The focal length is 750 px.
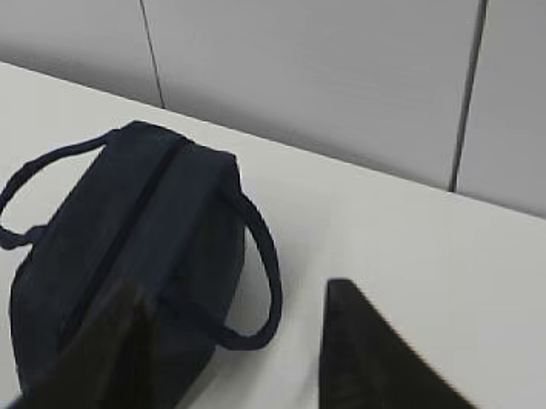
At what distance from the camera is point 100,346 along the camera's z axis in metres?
0.094

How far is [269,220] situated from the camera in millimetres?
821

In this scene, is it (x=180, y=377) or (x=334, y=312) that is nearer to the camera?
(x=334, y=312)

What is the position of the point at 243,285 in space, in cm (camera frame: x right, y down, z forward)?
(-3.0, 8.1, 76.1)

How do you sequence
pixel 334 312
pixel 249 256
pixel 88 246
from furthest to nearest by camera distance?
pixel 249 256, pixel 88 246, pixel 334 312

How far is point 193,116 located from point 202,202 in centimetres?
45.5

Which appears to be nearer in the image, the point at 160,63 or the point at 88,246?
the point at 88,246

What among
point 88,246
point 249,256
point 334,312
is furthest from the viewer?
point 249,256

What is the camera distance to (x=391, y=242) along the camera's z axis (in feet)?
2.583

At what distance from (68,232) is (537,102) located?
448 millimetres

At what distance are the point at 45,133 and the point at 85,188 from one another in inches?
15.59

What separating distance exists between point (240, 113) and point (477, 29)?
0.346 m

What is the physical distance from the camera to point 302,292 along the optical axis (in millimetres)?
751

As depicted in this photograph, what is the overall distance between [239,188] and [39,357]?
0.210m

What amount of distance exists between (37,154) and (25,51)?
0.231 metres

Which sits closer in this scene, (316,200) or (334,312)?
(334,312)

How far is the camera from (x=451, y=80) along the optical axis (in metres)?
0.761

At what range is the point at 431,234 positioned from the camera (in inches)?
31.07

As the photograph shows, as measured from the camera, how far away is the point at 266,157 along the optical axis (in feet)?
2.918

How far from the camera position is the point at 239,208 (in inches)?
24.52

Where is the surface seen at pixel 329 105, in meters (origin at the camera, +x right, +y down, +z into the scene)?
(0.066, -0.115, 0.874)

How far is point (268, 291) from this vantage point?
75.5 centimetres

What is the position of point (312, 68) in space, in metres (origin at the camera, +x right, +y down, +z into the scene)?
(0.045, -0.153, 0.848)
